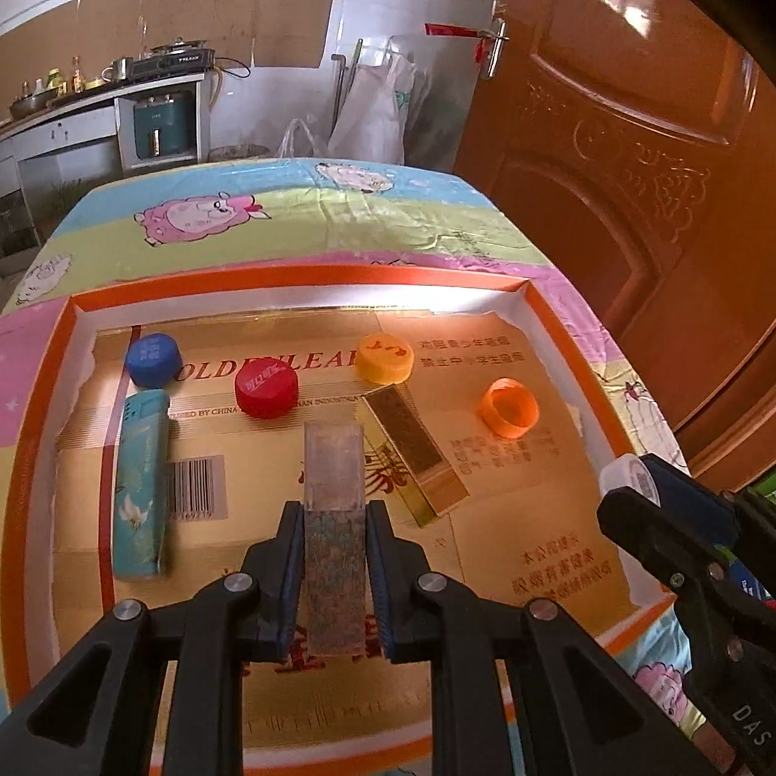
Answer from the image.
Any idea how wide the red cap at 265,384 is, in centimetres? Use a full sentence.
To grasp the red cap at 265,384, the gripper must open about 2.9 centimetres.
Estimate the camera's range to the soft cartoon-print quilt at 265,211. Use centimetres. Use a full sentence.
The soft cartoon-print quilt at 265,211 lies at roughly 29.4 centimetres from the camera.
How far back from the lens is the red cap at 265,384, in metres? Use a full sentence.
The red cap at 265,384 has a depth from the camera of 0.163 metres.
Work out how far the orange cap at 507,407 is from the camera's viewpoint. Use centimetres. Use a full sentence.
The orange cap at 507,407 appears at a camera distance of 17.6 centimetres.
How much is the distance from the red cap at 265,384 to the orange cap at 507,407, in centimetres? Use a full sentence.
Taking depth into account, the red cap at 265,384 and the orange cap at 507,407 are 12.2 centimetres apart.
